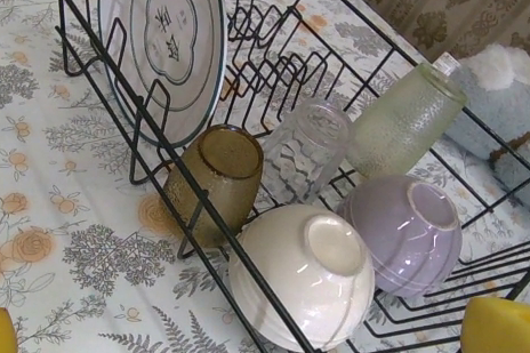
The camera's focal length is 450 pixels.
At which pixel can you see the pale-green cup, and how far away, in cm?
=> (406, 121), 43 cm
Give a pixel on an amber-brown cup, and its distance along the optical axis in cm.
=> (214, 178), 29 cm
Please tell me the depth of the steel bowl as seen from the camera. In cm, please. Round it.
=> not in frame
Point to a lilac bowl, then give the depth in cm.
=> (406, 230), 36 cm
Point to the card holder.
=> not in the image
